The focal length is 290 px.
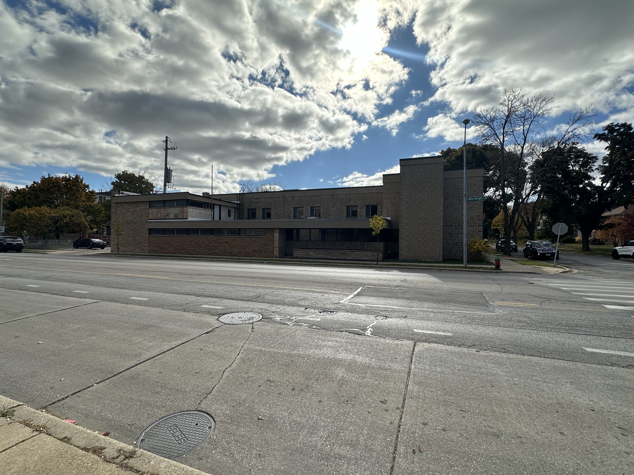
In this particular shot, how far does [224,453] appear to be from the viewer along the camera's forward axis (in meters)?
2.76

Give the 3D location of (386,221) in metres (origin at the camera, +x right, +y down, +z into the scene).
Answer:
(6.41, -1.51, 27.17)

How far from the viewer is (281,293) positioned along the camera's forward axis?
32.9 feet

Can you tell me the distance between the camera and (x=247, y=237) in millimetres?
29828

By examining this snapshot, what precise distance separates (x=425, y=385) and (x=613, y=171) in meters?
48.5

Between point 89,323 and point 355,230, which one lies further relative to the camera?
point 355,230

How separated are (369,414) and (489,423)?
4.23 ft

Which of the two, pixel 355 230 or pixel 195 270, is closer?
pixel 195 270

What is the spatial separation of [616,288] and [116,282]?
20588mm

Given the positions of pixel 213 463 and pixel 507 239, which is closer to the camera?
pixel 213 463

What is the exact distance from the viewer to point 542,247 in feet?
89.7

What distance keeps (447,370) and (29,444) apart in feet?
16.1

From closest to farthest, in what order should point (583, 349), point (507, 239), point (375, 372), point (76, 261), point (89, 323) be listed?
point (375, 372)
point (583, 349)
point (89, 323)
point (76, 261)
point (507, 239)

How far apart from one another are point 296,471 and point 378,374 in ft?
6.70

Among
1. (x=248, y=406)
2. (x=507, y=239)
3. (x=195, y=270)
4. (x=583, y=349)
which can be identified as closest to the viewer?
(x=248, y=406)

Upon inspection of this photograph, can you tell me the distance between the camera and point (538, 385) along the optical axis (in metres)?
4.06

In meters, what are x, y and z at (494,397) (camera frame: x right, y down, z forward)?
(2.24, 2.02, 3.70)

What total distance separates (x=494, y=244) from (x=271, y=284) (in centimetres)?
6617

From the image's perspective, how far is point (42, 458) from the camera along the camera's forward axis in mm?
2490

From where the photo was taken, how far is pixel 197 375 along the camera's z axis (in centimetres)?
424

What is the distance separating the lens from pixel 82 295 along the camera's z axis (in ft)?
32.3

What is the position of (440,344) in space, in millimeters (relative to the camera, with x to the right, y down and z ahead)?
(2325, 2006, 5500)

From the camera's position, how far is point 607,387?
403 centimetres
